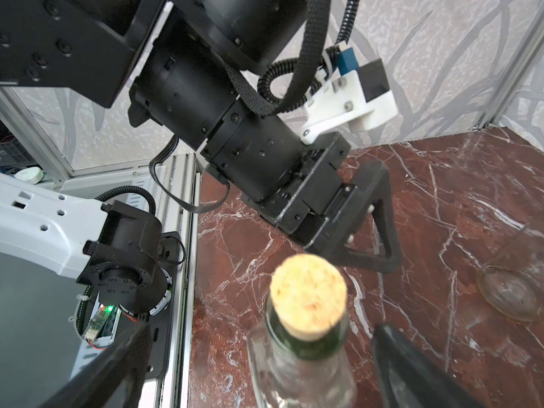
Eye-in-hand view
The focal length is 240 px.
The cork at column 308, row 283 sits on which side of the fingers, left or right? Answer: Right.
